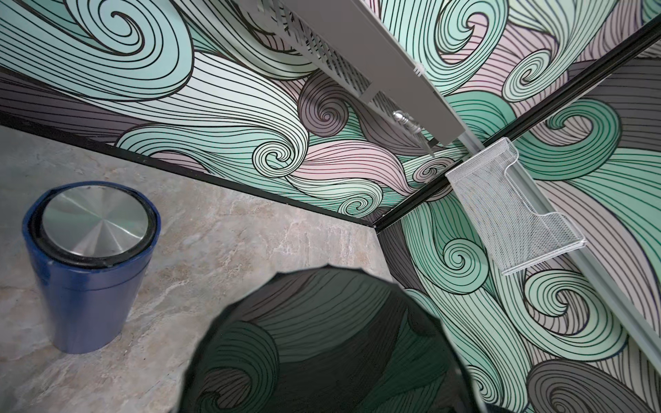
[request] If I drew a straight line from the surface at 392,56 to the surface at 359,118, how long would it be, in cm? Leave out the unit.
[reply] 26.1
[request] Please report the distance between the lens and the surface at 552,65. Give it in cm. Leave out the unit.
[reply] 49.3
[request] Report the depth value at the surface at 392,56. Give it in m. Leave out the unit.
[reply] 0.250
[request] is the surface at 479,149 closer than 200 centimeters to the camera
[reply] yes
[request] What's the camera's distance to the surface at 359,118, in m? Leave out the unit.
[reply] 0.508
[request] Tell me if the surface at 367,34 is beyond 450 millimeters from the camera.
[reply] no
